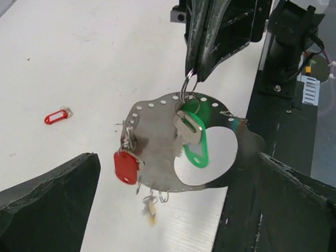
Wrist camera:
So how far away from us is point (328, 249) in this picture (m)?
Answer:
0.072 m
So how far away from us is the loose red key at (55, 117) in this picture (m)?
Answer:
0.548 m
So how far away from us is point (39, 136) in this picture (m)?
Answer:
0.534 m
So how far away from us is point (20, 127) in this picture (m)?
Answer:
0.548 m
So how far away from us is point (76, 125) in this picture (m)?
Answer:
0.538 m
So how far away from us is point (97, 235) in this picture (m)?
Answer:
0.433 m
